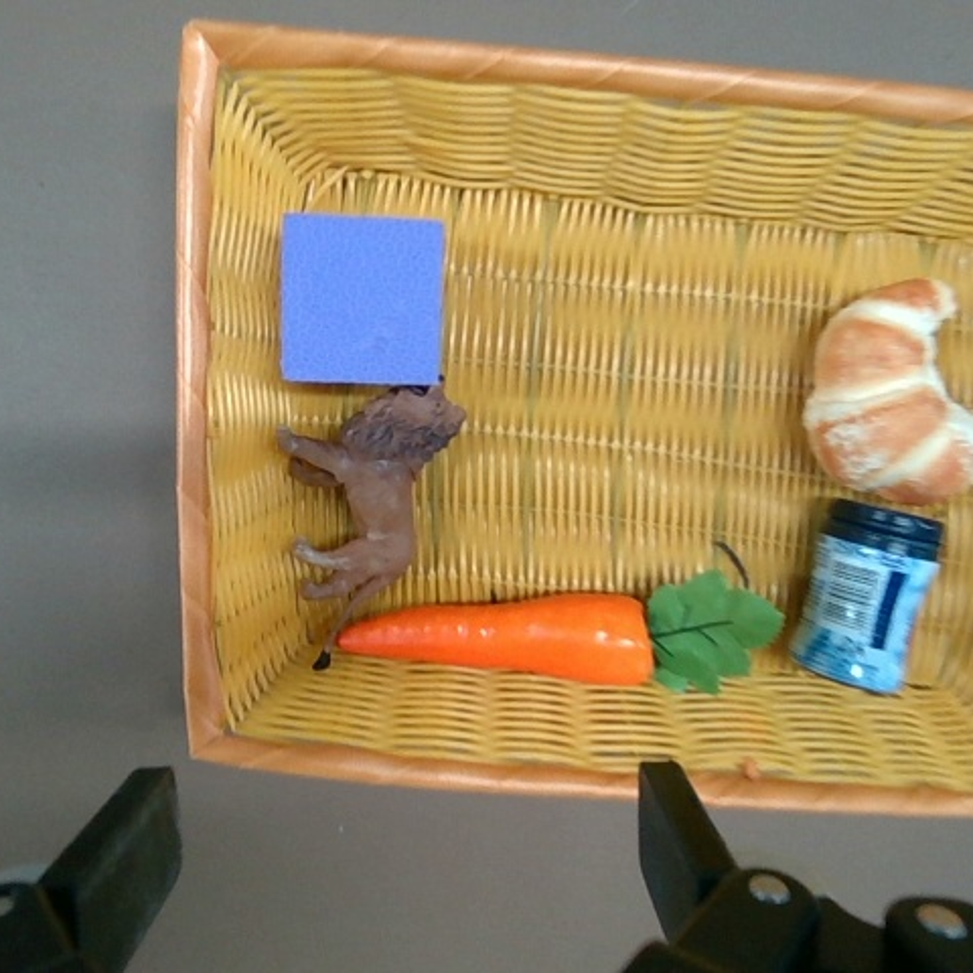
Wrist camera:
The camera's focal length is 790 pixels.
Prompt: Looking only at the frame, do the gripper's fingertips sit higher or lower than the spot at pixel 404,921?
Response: Higher.

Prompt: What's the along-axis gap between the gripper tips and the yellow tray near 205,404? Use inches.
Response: 5.8 in.

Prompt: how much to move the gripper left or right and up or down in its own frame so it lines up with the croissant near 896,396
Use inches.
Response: Right 7.6 in / up 3.1 in.

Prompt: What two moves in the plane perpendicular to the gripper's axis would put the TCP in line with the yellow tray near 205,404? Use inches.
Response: Left 3.4 in / up 3.0 in.

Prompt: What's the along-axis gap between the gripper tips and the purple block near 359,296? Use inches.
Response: 5.6 in.

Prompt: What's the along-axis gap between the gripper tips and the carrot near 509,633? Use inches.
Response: 7.3 in.

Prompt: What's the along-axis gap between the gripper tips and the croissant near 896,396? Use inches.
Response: 6.6 in.

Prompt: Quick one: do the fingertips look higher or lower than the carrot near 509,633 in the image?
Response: Lower.

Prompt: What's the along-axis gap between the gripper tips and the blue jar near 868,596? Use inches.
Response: 6.7 in.

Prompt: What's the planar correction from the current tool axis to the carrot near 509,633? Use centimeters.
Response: Right 3.4 cm / down 2.6 cm.

